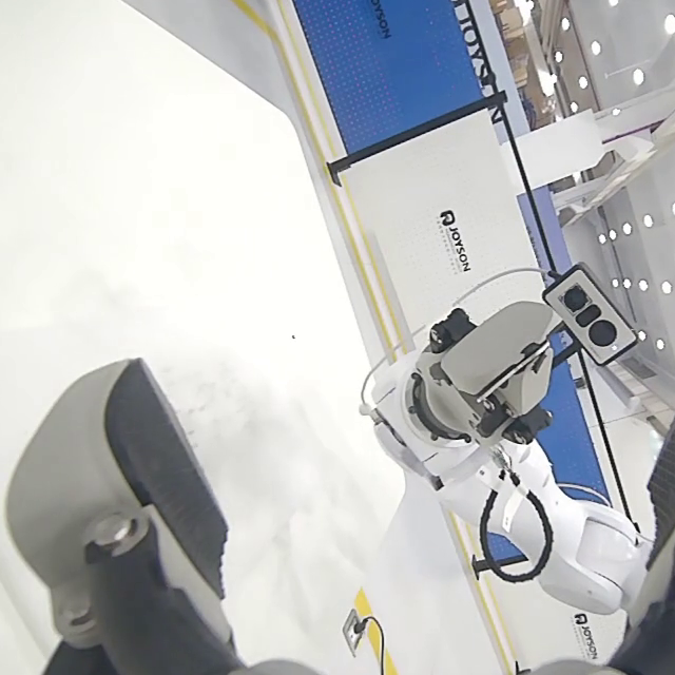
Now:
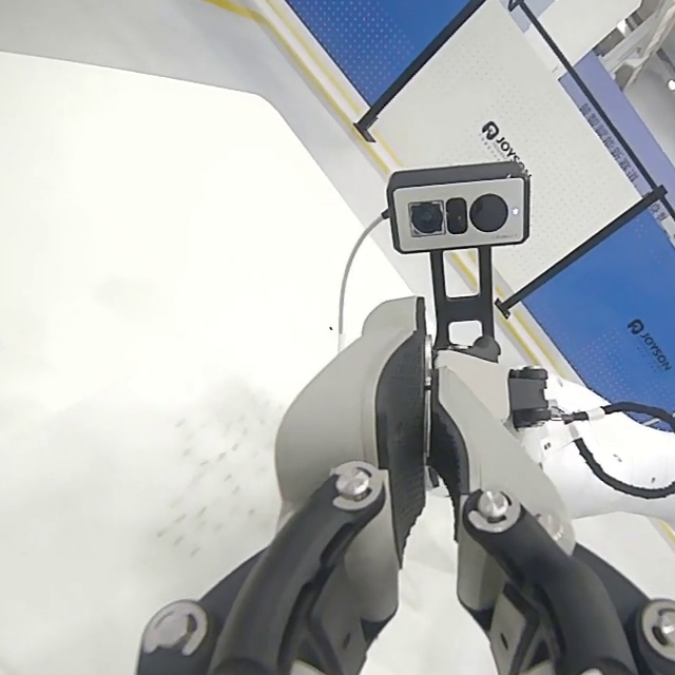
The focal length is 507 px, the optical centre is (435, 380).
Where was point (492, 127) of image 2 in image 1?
[449, 215]
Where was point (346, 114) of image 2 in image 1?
[323, 151]
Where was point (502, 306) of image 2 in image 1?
hidden
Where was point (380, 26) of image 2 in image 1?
[380, 91]
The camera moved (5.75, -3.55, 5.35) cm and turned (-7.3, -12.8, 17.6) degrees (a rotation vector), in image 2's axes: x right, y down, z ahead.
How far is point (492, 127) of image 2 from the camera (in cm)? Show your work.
In image 1: (449, 215)
Lens distortion: small
With the camera's turn undone = (449, 215) rotated by (7.3, 12.8, -17.6) degrees = (501, 122)
Disparity in x = 501 - 492 = 9 px, too small to triangulate
Depth: about 292.8 cm
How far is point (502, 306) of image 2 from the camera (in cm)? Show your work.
In image 1: hidden, so can't triangulate
Depth: about 330.9 cm
